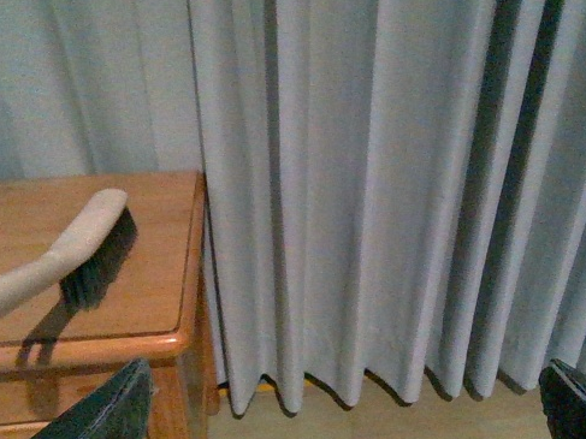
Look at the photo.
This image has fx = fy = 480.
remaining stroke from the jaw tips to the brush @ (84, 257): 29.0 centimetres
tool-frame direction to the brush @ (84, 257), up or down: down
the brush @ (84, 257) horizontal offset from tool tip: left: 20.0 centimetres
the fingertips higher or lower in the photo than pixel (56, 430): higher
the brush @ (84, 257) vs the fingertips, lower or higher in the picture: higher
